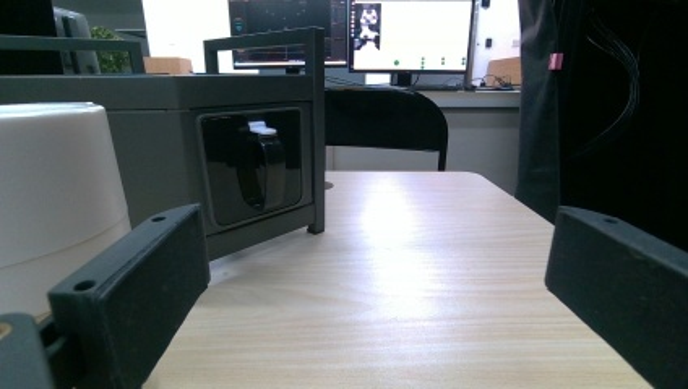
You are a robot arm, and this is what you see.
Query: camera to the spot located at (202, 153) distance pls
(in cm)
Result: 17.9
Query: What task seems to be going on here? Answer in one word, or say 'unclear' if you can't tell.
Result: Unclear
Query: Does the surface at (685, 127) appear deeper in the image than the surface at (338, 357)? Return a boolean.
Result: True
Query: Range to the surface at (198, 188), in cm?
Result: 18.2
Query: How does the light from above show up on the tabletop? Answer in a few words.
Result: As a bright, glossy reflection
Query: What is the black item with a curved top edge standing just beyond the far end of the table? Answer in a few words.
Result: A chair
